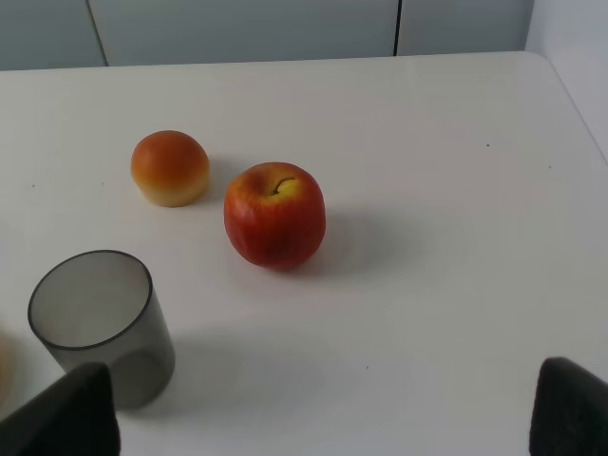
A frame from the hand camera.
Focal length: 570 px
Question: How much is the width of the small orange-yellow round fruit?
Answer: 0.067 m, roughly.

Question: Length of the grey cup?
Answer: Around 0.110 m, longest side.

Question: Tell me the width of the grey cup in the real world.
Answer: About 0.068 m across.

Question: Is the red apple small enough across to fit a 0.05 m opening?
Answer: No.

